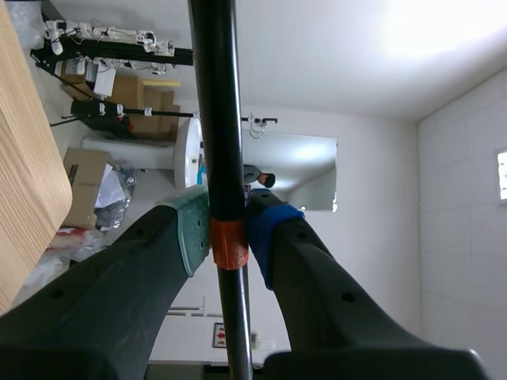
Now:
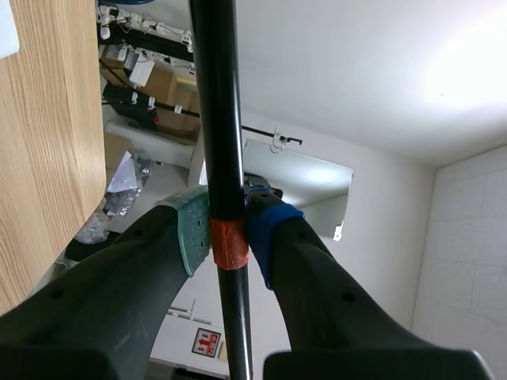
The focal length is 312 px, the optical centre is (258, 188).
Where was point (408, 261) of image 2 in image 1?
[406, 218]
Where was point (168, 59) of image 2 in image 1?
[128, 64]
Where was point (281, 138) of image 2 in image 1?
[256, 120]
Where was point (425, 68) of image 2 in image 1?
[384, 22]
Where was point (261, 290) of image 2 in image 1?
hidden
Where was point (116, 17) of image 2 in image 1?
[65, 30]
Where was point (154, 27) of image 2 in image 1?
[106, 33]
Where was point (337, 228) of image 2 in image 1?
[333, 201]
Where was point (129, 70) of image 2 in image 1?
[92, 82]
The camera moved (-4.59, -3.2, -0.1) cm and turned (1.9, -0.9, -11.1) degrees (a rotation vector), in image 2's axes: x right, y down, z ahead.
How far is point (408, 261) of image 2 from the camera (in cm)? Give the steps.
Same point in image 1: (406, 218)
Lens distortion: small
Without the rotation = (406, 218) rotated by (-1.9, 0.9, 11.1) degrees = (403, 258)
Parallax in x = 403 - 408 = -5 px, too small to triangulate
Depth by eye ~ 246.9 cm
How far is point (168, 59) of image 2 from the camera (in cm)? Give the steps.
Same point in image 1: (128, 64)
Lens distortion: small
Without the rotation = (128, 64) rotated by (-1.9, 0.9, 11.1) degrees = (160, 55)
Parallax in x = 160 - 168 = -8 px, too small to triangulate
Depth by eye ~ 176.4 cm
